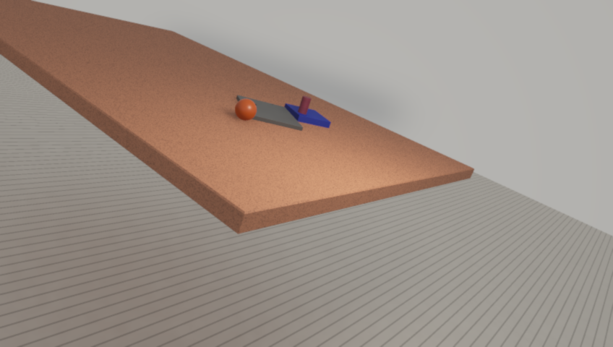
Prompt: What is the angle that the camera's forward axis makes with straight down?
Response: About 72 degrees.

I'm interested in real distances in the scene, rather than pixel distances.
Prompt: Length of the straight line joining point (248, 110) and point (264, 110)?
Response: About 13 cm.

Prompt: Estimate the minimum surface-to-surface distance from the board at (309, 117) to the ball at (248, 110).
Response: About 16 cm.

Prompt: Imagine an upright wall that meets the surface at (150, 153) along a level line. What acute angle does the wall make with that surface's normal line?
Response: About 90 degrees.

